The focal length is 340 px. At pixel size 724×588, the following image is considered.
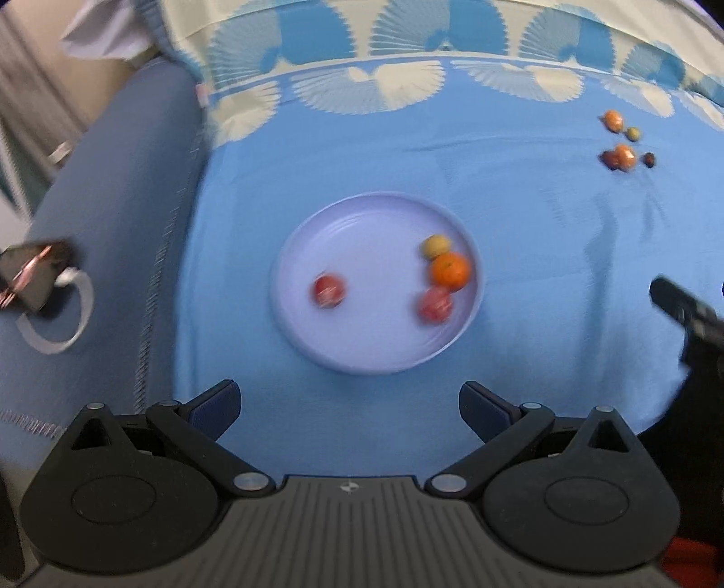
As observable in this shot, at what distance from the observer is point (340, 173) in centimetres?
41.9

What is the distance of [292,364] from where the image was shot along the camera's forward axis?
310mm

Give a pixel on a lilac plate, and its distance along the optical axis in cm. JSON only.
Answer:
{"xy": [362, 226], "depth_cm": 36.1}

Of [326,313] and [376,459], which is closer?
[376,459]

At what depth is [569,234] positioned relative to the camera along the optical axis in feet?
1.064

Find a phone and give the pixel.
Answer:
(32,276)

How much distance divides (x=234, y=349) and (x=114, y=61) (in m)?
0.874

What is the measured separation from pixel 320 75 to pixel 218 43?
0.653 feet

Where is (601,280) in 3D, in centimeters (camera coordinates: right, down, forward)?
(26.8, -2.3, 29.1)

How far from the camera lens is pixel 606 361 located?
256 millimetres

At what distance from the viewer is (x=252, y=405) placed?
0.973ft

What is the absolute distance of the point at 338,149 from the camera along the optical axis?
1.447ft

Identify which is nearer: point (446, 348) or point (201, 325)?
point (446, 348)

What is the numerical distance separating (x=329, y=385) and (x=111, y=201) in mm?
304

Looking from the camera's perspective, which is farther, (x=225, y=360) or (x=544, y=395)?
(x=225, y=360)

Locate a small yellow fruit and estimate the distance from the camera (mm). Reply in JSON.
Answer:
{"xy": [435, 247], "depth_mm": 322}

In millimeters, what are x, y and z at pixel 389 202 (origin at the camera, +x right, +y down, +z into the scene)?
(40, -110, 359)

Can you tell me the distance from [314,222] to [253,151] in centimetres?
22.0

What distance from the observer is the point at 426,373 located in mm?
288

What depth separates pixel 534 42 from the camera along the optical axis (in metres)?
0.451
